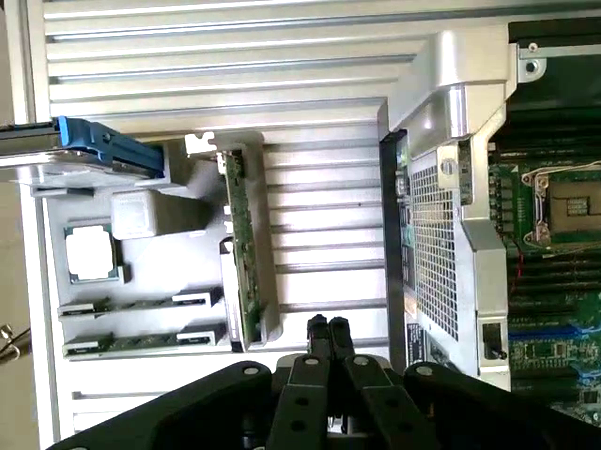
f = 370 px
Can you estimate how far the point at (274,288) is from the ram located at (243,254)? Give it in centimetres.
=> 7.4
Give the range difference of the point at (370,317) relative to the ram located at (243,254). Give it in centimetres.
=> 6.2
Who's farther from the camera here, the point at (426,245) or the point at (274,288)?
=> point at (274,288)
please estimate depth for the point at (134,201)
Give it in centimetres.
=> 21.8
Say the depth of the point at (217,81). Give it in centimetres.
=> 35.9
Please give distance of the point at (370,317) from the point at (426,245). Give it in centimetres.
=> 11.9
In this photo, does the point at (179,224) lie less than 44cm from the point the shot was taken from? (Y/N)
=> Y
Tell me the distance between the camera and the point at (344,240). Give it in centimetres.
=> 36.2
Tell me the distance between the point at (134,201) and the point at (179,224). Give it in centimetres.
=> 5.7
